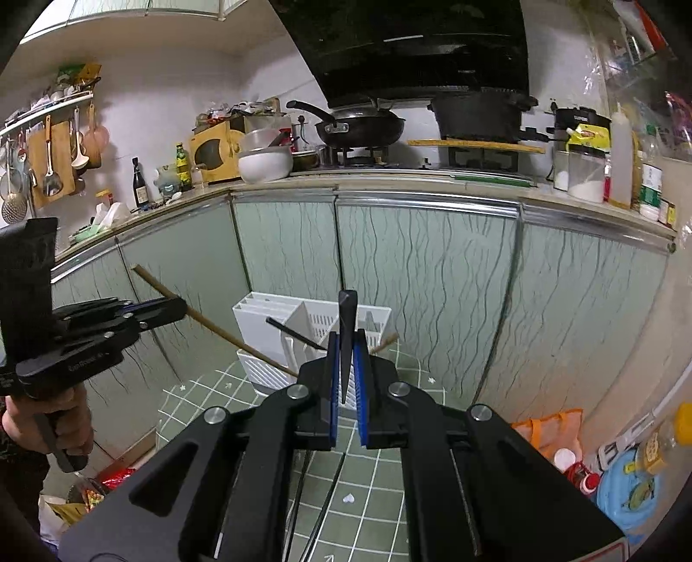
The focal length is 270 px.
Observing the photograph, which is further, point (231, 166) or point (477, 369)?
point (231, 166)

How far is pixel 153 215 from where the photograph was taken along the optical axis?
644mm

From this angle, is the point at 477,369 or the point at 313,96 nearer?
the point at 477,369

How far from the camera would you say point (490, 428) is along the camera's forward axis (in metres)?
0.058

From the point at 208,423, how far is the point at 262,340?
355 mm

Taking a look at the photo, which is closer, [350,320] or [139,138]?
[350,320]

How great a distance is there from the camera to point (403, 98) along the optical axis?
3.038 feet

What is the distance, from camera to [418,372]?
1.580 ft

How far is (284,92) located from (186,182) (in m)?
0.724

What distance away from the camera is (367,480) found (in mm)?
298

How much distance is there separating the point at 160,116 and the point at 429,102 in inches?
51.42

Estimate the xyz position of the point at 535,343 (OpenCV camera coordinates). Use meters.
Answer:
(0.468, 0.163, 0.508)

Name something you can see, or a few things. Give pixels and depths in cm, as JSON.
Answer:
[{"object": "green tiled table", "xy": [368, 476], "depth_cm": 30.3}, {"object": "black chopstick", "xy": [347, 320], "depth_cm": 10.9}]

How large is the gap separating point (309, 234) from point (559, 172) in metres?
0.711

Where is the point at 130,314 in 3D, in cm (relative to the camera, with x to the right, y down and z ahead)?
(-14.9, 2.7, 14.1)

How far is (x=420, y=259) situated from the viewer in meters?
0.614

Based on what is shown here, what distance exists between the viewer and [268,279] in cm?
95.7

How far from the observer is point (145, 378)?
2.190 feet
